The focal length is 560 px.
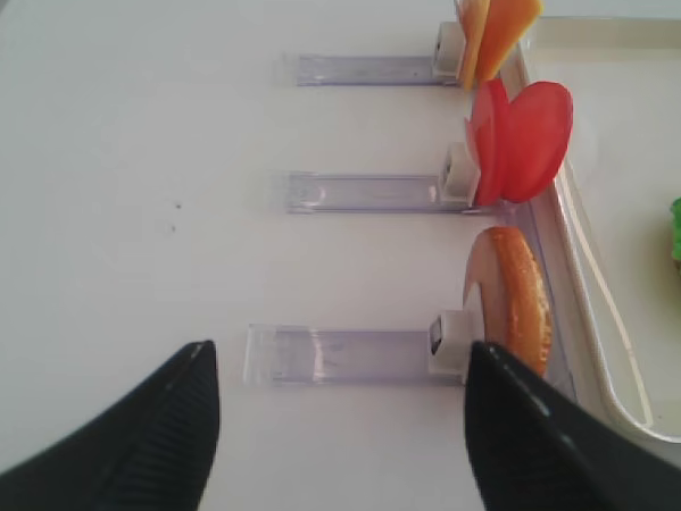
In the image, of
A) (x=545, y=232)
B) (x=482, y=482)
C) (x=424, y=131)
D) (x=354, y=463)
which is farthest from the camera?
(x=424, y=131)

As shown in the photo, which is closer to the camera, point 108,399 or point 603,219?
point 108,399

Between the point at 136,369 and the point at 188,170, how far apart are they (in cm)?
15.5

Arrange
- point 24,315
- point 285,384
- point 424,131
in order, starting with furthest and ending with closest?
point 424,131 > point 24,315 > point 285,384

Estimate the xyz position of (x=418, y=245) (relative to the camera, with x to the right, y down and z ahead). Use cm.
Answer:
(5.3, -0.7, 37.8)

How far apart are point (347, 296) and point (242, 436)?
104 millimetres

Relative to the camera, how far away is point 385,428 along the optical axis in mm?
312

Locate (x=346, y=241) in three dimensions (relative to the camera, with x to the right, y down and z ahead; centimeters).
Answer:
(0.4, -1.0, 38.0)

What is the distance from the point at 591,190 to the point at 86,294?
13.91 inches

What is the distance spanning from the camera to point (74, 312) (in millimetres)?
350

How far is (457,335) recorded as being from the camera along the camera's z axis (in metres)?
0.296

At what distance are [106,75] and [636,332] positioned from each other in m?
0.448

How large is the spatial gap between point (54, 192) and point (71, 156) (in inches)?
1.40

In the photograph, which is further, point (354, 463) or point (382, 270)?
point (382, 270)

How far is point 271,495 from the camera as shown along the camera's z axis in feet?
0.963

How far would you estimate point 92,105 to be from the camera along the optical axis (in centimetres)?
45.3

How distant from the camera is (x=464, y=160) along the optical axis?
1.183ft

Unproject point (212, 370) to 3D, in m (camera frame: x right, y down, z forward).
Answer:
(-0.026, 0.023, 0.114)

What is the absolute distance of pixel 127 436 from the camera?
8.0 centimetres

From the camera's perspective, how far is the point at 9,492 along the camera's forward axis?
0.218 feet

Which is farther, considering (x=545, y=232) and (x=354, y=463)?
(x=545, y=232)

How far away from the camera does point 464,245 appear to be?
0.378 meters

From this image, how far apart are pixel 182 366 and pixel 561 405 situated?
2.56 inches
